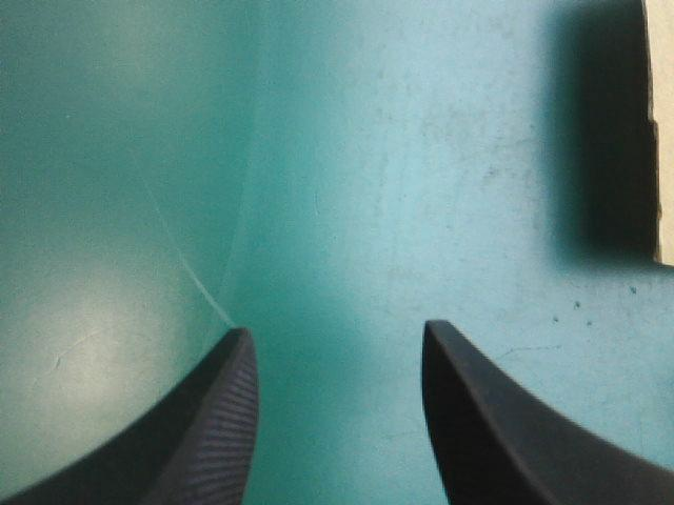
1. is the surface at 325,163 closer than 50 centimeters to the camera
Write 1 for yes and 0 for no.
1
2. Compute the depth of the surface at 219,405 in camera coordinates. Use centimeters. A rough figure will do.
9 centimeters.
3. What is the distance between the surface at 219,405 and the surface at 416,302, measured point to point in centimeters? A rough figure will do.
19 centimeters.
4. Depth of the surface at 416,302 from the viewer in centimeters? A rough figure will do.
27 centimeters.
